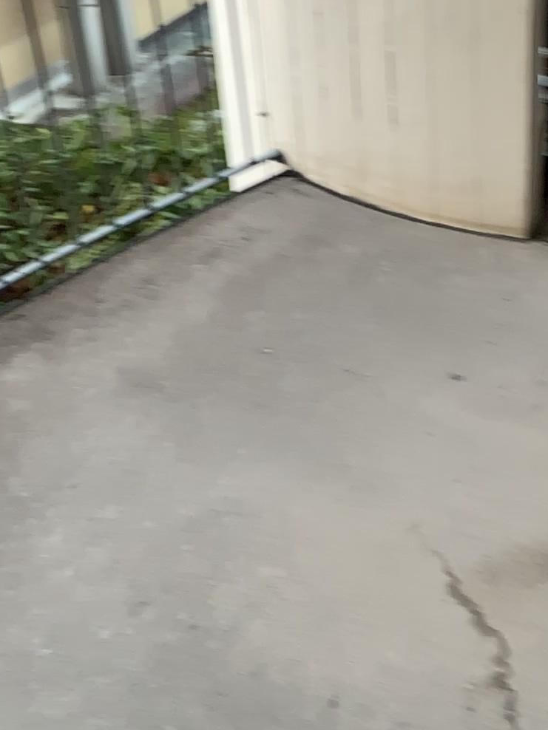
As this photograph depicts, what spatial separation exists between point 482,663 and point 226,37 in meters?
2.11

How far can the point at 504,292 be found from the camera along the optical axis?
2.88m

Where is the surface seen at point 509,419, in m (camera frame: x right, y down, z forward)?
(0.48, 0.11, 2.45)

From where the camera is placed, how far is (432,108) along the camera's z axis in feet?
9.93

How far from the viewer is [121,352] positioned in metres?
2.77

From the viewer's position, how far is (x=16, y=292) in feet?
10.0

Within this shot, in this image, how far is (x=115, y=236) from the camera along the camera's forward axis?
3244mm

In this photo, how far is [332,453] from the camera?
2.40 m

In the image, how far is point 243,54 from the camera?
3.43 m

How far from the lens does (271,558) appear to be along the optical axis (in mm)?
2165

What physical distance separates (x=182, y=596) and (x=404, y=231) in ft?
4.64

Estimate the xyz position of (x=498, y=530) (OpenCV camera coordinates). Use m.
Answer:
(0.41, 0.30, 2.18)

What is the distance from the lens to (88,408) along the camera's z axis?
8.50 feet

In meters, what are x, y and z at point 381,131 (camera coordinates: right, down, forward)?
(0.29, -0.63, 3.16)
